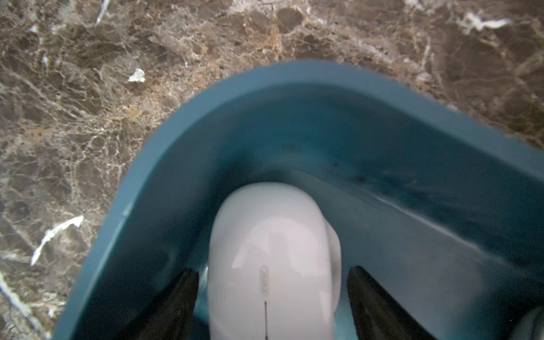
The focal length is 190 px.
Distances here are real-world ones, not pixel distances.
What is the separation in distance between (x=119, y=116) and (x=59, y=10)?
0.080m

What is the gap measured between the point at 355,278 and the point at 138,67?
170mm

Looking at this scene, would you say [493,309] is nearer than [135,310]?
No

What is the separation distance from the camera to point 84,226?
0.121 metres

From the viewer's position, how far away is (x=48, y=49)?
12.6 centimetres

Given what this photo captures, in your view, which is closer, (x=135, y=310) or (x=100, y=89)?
(x=135, y=310)

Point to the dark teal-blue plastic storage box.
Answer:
(206, 97)

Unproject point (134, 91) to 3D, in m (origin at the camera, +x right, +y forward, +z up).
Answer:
(-0.088, 0.124, 0.048)

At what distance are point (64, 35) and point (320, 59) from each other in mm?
170

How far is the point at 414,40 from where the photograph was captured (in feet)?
0.393

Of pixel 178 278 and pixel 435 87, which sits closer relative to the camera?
pixel 178 278

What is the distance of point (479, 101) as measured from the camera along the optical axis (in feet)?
0.384

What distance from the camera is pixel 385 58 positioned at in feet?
0.393

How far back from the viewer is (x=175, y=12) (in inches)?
4.92

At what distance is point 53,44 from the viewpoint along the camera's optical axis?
126mm

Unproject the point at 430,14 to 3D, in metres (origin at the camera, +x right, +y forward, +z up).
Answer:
(0.102, 0.120, 0.092)

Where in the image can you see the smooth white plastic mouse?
(270, 229)

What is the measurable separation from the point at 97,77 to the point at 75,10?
46 millimetres

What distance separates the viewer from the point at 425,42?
119mm
